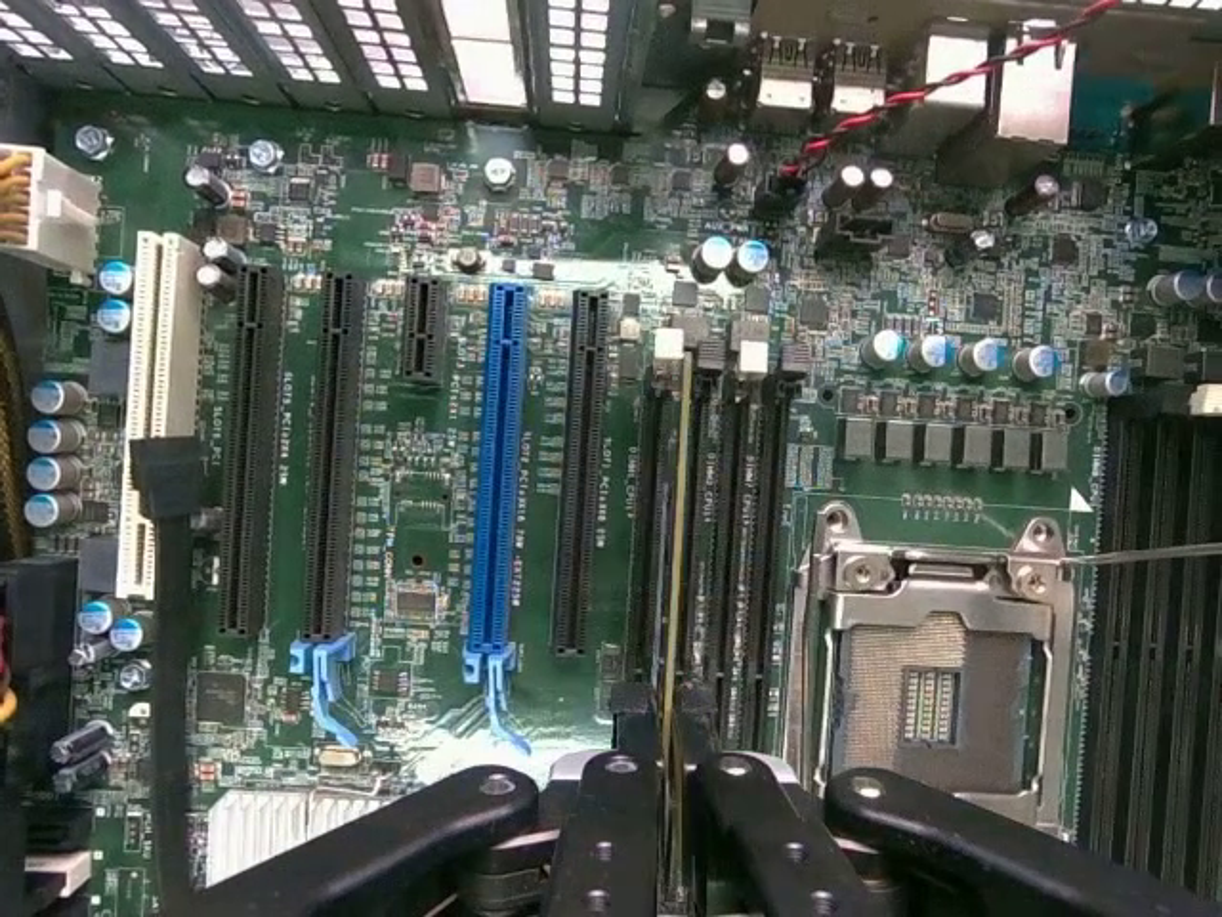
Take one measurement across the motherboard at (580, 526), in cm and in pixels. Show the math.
Actual size ~ 26.7 cm
Endpoints: (48, 504), (1094, 549)
Apparent size = sqrt((1094 - 48)**2 + (549 - 504)**2) = 1047 px
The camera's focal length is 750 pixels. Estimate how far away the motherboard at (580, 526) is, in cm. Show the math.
Distance from the camera = focal length * actual size / apparent size = 750 * 26.7 / 1047 = 19.1 cm
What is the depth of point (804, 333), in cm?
19.6
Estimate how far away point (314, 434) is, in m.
0.19
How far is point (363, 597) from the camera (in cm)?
19.1
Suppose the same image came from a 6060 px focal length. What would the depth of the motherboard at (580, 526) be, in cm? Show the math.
Distance from the camera = focal length * actual size / apparent size = 6060 * 26.7 / 1047 = 154.5 cm
